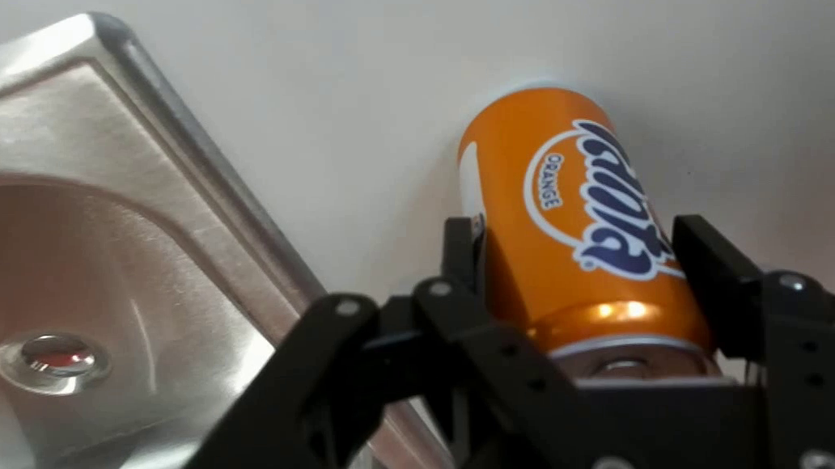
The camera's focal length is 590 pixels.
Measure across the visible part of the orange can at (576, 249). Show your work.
Real size ≈ 4.8 cm
Endpoints: (486, 291), (653, 214)
Size in the image = √((653 - 486)² + (291 - 214)²) = 184 px
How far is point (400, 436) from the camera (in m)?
0.32
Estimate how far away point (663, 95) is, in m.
0.21
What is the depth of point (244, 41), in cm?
17.7
